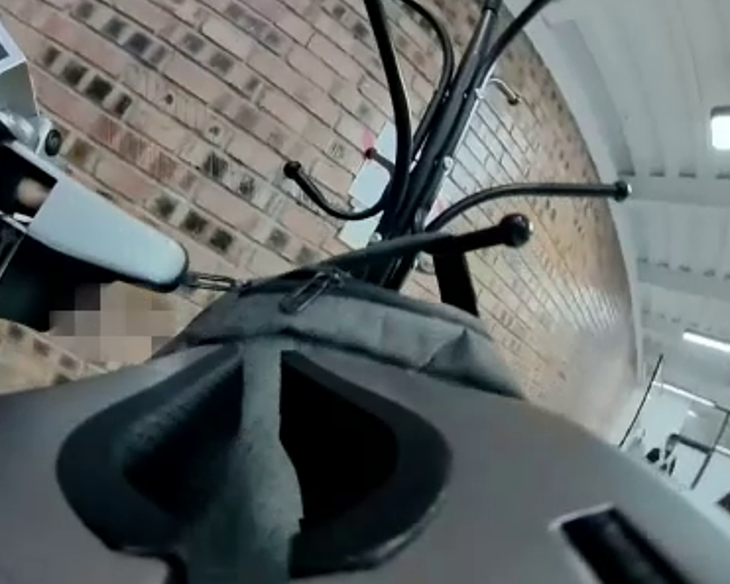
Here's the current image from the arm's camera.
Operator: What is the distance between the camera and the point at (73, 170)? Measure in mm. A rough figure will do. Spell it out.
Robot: Three hundred thirty-two millimetres
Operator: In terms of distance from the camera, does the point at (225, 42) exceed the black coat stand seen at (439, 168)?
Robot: Yes
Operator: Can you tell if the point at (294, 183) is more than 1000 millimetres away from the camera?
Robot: No
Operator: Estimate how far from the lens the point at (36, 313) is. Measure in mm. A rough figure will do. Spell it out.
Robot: Ninety-eight millimetres
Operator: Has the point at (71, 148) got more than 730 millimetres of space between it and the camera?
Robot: No
